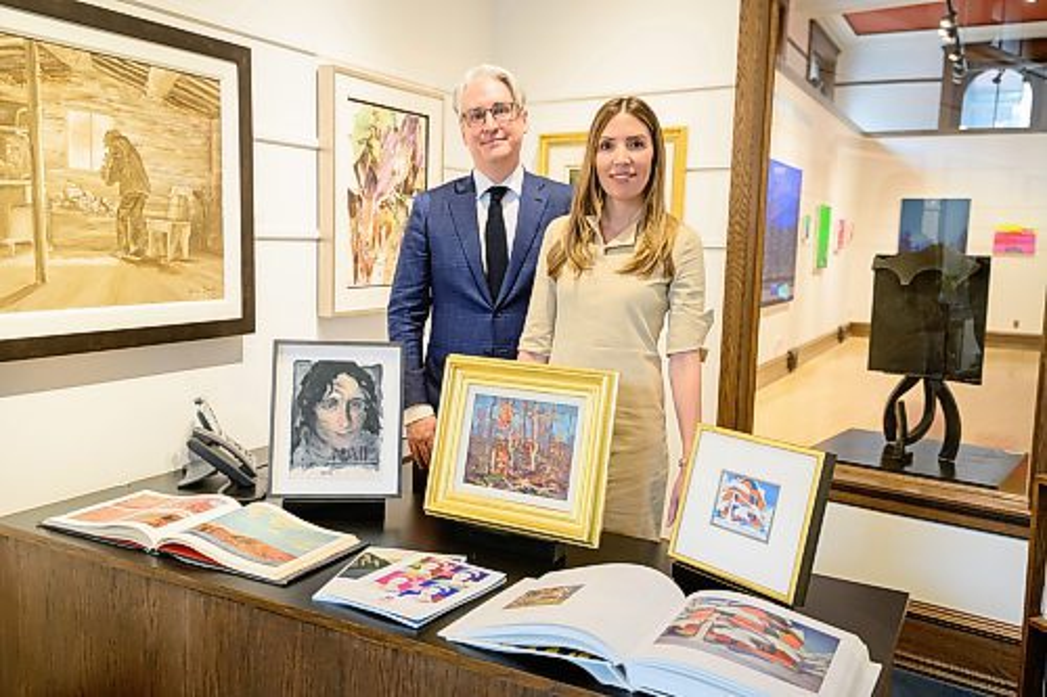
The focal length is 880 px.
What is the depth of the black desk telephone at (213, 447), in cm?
208.0
